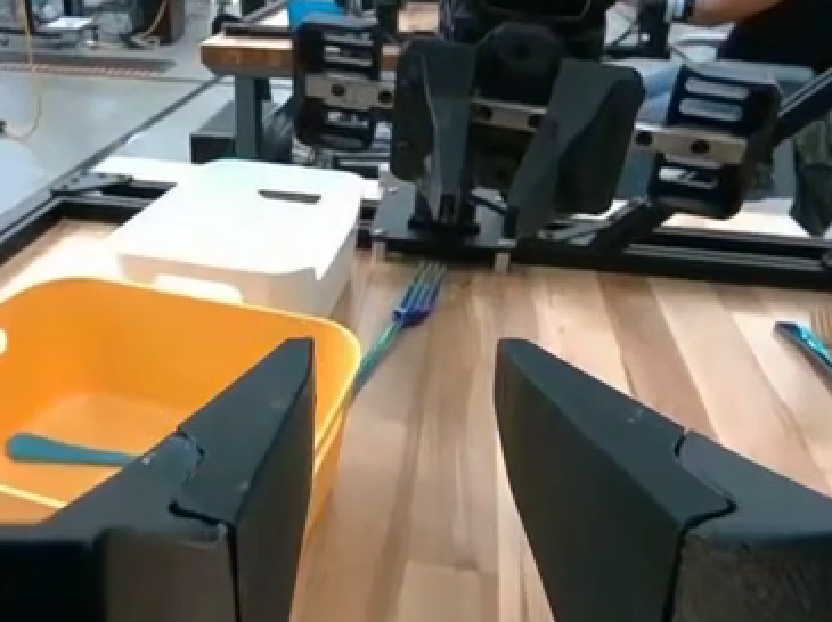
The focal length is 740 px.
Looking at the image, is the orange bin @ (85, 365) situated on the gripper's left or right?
left
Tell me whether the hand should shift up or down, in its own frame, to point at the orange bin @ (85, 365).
down
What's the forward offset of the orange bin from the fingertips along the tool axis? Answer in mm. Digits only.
300
